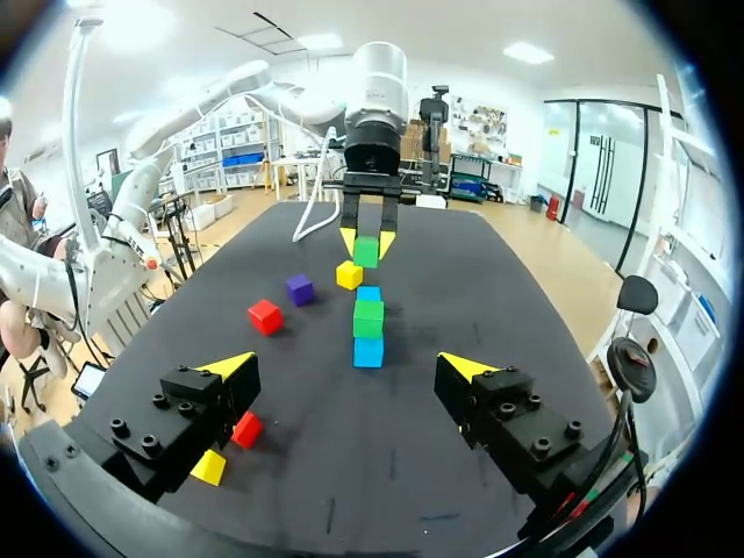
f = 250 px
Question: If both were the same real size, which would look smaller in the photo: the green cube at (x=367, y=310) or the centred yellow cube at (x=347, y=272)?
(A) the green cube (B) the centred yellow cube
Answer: (B) the centred yellow cube

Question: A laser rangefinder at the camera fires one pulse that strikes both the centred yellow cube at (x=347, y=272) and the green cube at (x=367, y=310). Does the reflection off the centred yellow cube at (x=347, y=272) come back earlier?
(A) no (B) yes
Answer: (A) no

